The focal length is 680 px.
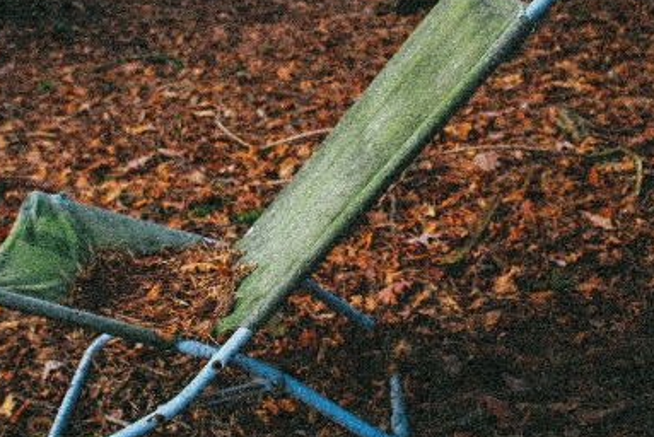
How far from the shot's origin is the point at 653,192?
11.0 ft

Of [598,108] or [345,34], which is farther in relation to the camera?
[345,34]

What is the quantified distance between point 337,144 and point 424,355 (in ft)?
2.99

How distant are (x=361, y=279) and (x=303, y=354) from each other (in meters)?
0.50

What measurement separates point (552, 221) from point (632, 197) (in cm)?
41

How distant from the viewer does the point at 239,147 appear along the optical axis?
4.21 m

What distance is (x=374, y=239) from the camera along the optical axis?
10.9ft

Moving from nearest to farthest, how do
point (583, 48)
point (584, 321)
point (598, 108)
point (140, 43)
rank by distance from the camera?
point (584, 321)
point (598, 108)
point (583, 48)
point (140, 43)

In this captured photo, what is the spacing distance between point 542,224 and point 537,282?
36 centimetres

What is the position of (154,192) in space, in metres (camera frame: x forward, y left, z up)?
(3.86, 0.99, 0.15)

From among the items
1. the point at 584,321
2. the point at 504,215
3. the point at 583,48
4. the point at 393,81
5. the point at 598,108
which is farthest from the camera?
the point at 583,48

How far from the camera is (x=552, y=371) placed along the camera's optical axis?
262 cm

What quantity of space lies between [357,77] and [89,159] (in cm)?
192

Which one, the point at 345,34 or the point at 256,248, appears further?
the point at 345,34

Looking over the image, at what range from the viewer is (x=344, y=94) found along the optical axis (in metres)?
4.58

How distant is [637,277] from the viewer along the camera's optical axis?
294 centimetres

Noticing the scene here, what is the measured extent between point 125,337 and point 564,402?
5.07 ft

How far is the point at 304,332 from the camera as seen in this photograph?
9.53 feet

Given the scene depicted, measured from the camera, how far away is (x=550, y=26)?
17.2 feet

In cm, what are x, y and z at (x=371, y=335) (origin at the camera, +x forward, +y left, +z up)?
(285, -18, -48)

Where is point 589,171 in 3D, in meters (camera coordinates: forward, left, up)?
(3.50, -1.30, 0.24)

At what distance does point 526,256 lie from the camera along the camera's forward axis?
122 inches

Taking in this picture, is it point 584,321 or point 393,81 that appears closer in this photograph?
point 393,81
